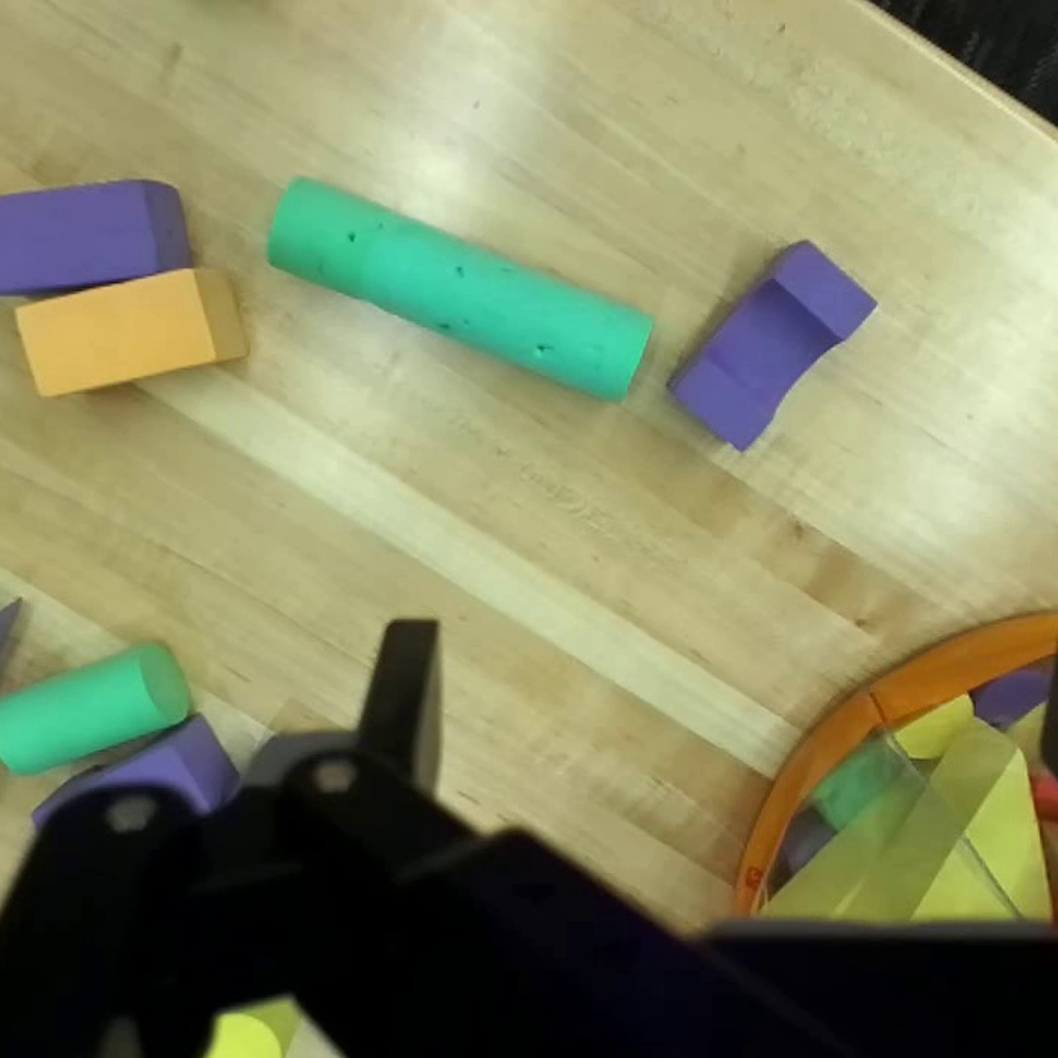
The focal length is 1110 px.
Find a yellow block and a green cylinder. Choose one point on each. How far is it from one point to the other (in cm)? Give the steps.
Yellow block: pixel (141, 328), depth ≈ 44.8 cm
Green cylinder: pixel (343, 244), depth ≈ 44.2 cm
Offset across the image ≈ 8.8 cm
Depth offset = 44.8 - 44.2 = 0.6 cm
Total distance = sqrt(offset across the image^2 + depth offset^2) = sqrt(8.8^2 + 0.6^2) = 8.8 cm
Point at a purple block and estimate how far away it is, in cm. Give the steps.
Pixel: (53, 240)
Edge pixels: (68, 188), (80, 286)
Apparent size = sqrt((80 - 68)^2 + (286 - 188)^2) = 99 px
Physical size ≈ 3.8 cm
Distance from the camera = focal length * physical size / apparent size = 1110 * 3.8 / 99 = 42.6 cm
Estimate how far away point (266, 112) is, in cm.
46.0
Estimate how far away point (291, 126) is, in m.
0.461
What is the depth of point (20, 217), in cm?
44.1
